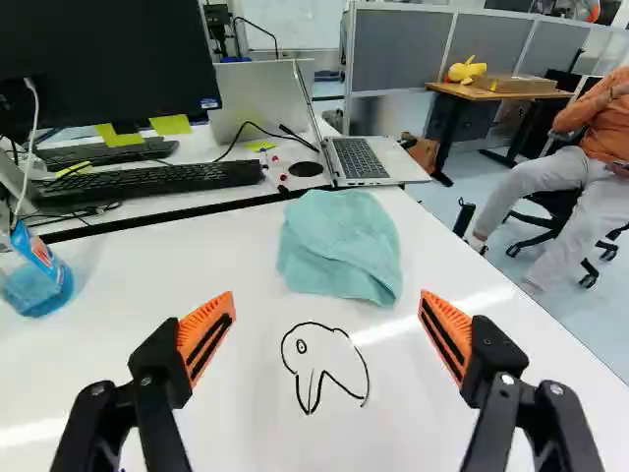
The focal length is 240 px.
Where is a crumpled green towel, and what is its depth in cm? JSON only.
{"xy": [339, 247], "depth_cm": 34.7}
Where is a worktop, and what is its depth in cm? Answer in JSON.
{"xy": [217, 260], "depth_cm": 37.4}
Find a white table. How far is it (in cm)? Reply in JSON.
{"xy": [198, 256], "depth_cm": 38.0}
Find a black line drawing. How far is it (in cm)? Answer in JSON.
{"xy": [323, 374], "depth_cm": 24.8}
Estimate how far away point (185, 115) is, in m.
0.53
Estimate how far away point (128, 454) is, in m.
0.20
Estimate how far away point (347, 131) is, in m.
2.24
